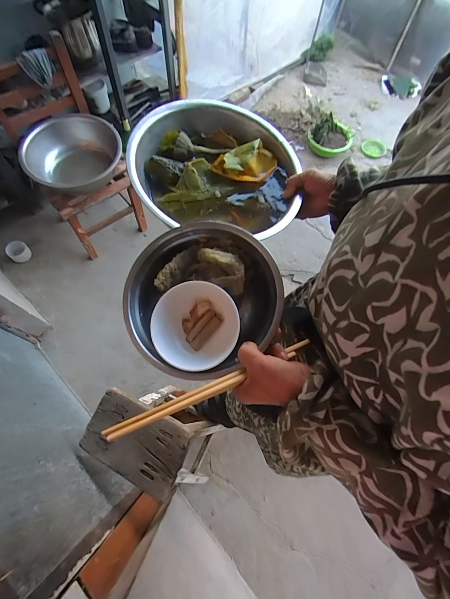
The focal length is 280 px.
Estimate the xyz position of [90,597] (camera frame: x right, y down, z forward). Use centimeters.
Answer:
(-20.9, 46.3, 39.5)

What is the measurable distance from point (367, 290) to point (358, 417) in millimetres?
132

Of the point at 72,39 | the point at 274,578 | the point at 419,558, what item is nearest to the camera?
the point at 419,558

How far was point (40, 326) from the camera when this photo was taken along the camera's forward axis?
1.25m

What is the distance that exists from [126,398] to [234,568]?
757mm

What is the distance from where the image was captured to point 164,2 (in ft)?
4.75

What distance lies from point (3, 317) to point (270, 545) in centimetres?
132.0

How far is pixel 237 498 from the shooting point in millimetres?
1051

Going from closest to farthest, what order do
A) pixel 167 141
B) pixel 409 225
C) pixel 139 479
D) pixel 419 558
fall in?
pixel 409 225 → pixel 419 558 → pixel 167 141 → pixel 139 479

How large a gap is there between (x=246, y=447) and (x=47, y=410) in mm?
764

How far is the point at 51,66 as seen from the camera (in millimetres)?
1065

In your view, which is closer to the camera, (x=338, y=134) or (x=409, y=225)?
(x=409, y=225)

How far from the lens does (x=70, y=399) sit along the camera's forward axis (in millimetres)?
1042

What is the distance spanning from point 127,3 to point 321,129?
4.987 ft

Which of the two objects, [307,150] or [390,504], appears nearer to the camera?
[390,504]

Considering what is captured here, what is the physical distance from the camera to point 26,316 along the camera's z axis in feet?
3.76

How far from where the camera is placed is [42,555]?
40.1cm

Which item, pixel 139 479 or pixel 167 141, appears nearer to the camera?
pixel 167 141

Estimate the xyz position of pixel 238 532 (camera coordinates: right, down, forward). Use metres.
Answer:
(0.047, 0.868, 0.991)

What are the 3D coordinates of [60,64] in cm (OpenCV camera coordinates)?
(-61.1, -85.8, 109.7)

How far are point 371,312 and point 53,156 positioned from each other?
4.603 feet

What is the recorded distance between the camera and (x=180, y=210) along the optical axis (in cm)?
49.0

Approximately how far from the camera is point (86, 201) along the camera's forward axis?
1.19 metres
